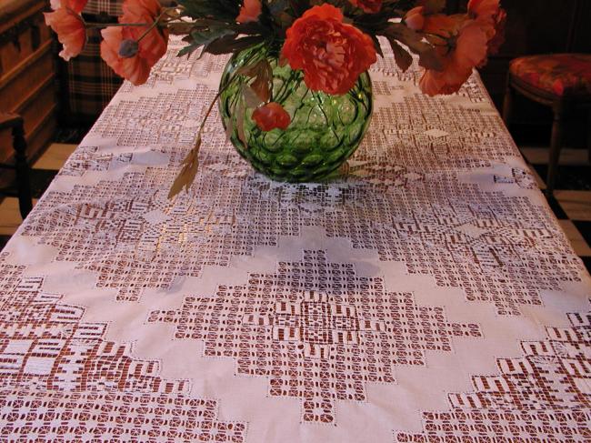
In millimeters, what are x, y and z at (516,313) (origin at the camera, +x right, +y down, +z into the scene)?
(308, 128, 1074)

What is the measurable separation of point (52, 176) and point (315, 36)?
2258 mm

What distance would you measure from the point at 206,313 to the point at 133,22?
44 cm

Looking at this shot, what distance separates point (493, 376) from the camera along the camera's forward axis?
3.14 ft

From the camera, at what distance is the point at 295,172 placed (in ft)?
4.51

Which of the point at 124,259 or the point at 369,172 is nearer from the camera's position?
the point at 124,259

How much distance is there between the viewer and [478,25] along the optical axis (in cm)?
115

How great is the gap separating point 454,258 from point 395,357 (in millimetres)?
271

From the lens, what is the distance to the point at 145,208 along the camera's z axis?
132 centimetres

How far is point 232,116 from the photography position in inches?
47.6

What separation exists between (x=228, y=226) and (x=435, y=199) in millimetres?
379

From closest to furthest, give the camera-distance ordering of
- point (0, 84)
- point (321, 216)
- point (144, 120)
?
point (321, 216) → point (144, 120) → point (0, 84)

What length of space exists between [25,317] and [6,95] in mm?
2074

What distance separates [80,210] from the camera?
4.27 ft

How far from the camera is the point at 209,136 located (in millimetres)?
1599

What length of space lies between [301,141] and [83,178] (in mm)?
409

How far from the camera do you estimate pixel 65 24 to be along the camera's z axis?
112 centimetres

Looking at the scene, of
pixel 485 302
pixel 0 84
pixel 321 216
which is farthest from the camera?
pixel 0 84

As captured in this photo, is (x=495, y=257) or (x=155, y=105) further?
(x=155, y=105)

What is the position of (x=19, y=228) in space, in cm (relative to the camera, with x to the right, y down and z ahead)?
(-45, 1, 125)

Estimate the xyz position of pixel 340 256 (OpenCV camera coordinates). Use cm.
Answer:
(7, 6, 120)

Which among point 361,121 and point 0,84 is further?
point 0,84

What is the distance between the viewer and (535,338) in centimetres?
102
